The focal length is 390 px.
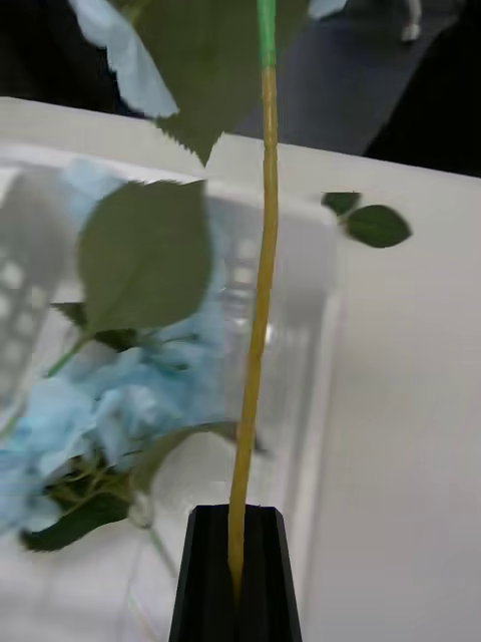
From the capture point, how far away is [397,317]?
38.3 centimetres

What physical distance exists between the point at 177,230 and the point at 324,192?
0.243 metres

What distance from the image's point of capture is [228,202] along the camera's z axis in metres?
0.271

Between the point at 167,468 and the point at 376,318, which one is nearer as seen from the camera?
the point at 167,468

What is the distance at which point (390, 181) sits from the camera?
440 millimetres

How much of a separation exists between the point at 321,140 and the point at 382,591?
4.594ft

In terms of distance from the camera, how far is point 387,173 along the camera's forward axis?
444 mm

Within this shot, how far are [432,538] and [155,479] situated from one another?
0.230 metres

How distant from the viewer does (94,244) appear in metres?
0.246

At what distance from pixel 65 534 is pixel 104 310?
0.154 m

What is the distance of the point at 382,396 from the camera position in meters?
0.355

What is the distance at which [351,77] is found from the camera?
4.950 feet

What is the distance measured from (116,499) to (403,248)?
1.166 feet

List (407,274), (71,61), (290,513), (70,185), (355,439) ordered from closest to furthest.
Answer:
1. (70,185)
2. (290,513)
3. (355,439)
4. (407,274)
5. (71,61)

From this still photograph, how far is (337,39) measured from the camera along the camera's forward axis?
1570 millimetres

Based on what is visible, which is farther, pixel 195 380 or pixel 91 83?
pixel 91 83

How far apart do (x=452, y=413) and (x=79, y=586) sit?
33.6 centimetres

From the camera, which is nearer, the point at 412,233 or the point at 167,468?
the point at 167,468

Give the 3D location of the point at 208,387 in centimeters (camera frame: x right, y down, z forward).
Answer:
(-2.4, 5.3, 31.7)

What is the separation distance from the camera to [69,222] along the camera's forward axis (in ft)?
1.065

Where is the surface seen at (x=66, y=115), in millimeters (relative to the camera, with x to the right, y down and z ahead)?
(-194, -232, 439)

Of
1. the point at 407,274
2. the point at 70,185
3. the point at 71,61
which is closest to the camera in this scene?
the point at 70,185

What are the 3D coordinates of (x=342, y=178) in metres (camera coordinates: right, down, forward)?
(0.116, -0.160, 0.437)
